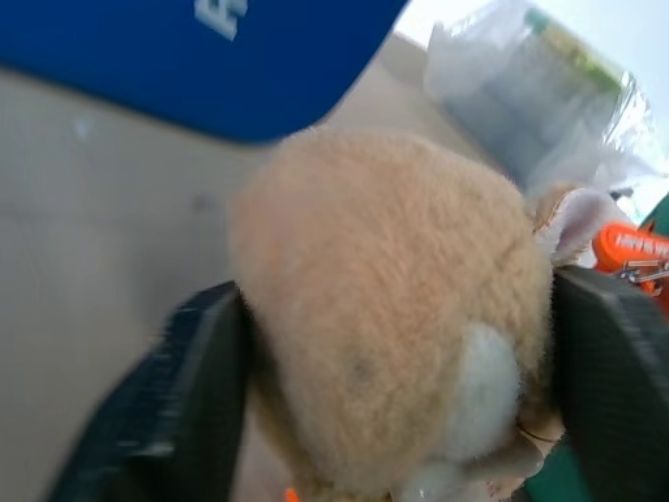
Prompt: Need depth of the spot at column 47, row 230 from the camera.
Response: I'd estimate 15.3 cm.

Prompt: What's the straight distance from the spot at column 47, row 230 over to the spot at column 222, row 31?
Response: About 9.1 cm, straight-line.

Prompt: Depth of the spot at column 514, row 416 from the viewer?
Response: About 8.1 cm from the camera.

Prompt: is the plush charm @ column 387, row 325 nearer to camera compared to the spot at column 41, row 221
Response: yes

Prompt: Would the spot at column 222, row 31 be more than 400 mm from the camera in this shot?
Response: no

